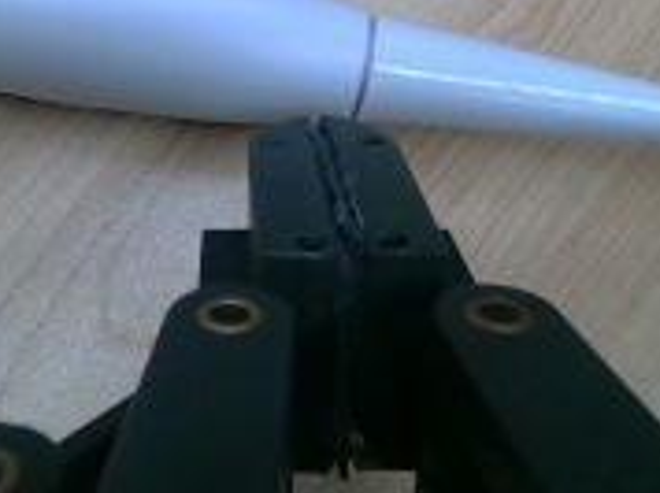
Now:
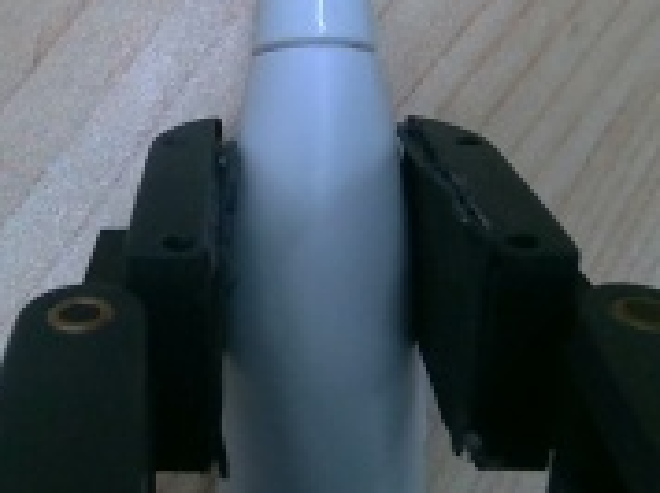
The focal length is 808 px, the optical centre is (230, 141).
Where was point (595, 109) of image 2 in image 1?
out of view
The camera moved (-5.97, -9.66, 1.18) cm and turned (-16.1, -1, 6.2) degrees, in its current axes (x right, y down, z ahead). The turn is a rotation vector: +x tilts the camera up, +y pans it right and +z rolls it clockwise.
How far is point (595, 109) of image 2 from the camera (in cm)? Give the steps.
Match in image 1: out of view, so can't triangulate
Depth ≈ 11.5 cm
